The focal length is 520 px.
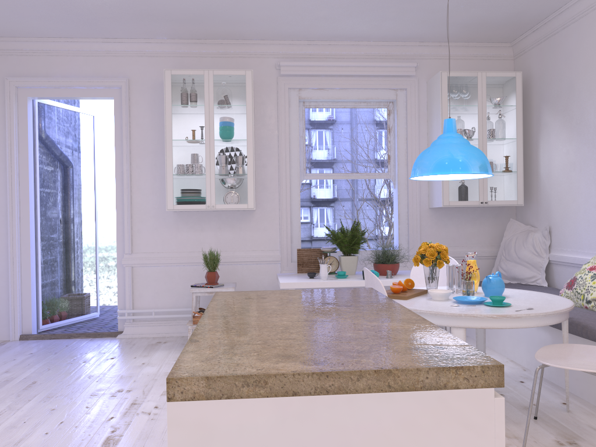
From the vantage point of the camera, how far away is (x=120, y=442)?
2.67 meters

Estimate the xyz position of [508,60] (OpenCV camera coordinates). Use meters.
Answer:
(2.21, -1.72, 5.43)

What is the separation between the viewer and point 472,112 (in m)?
5.00

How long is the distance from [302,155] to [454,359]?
14.6 feet

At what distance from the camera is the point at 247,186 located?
4823mm

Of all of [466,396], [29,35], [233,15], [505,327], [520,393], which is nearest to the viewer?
[466,396]

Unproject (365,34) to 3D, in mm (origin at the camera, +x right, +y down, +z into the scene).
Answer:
(660, -1845, 5027)

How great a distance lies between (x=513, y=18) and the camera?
4699 millimetres

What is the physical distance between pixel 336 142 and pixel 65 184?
9.83 feet

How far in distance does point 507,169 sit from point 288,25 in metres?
2.51

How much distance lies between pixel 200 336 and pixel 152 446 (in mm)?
1626

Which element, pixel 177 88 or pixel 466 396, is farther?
pixel 177 88

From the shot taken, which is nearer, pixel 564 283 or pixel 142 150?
pixel 564 283

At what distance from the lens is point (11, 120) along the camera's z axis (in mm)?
5014

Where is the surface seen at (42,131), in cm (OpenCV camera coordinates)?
(-266, -96, 538)

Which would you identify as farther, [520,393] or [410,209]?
[410,209]

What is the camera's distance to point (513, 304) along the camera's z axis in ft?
9.67

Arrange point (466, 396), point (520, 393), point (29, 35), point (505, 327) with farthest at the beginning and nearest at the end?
point (29, 35) → point (520, 393) → point (505, 327) → point (466, 396)

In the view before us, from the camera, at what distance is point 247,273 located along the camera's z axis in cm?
522

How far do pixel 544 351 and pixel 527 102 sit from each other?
3.33m

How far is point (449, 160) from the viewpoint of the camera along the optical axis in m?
3.35

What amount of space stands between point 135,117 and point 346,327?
14.2 ft

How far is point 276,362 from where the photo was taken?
1058 millimetres
